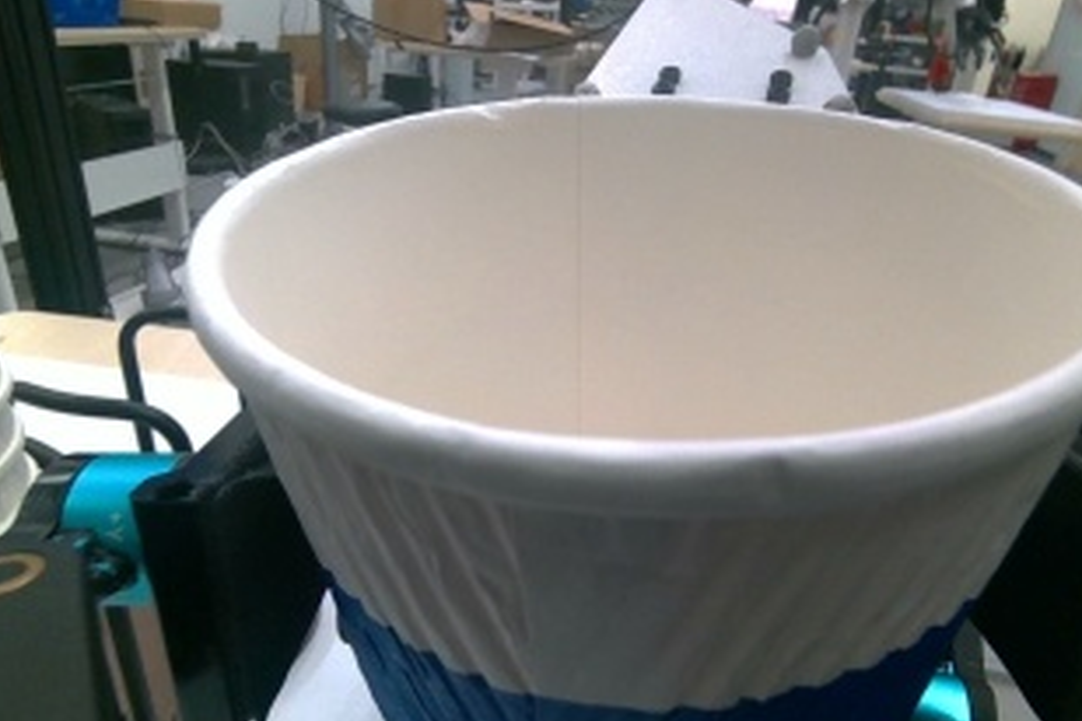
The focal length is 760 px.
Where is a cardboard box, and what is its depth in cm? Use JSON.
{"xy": [411, 12], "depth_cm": 239.5}
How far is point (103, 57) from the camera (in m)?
2.567
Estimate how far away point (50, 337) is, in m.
0.582
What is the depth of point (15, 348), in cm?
55.7
